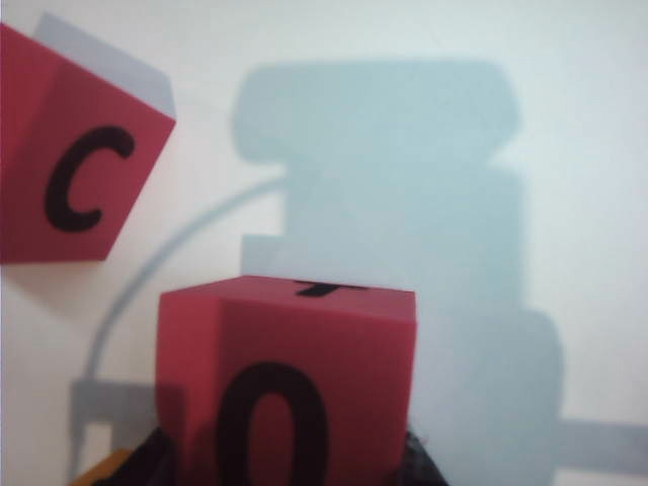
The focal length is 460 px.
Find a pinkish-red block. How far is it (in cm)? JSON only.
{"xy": [287, 374], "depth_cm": 8.5}
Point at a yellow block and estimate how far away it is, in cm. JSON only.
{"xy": [102, 471], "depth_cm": 13.1}
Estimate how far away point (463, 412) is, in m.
0.132
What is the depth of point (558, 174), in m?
0.129
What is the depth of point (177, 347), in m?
0.088
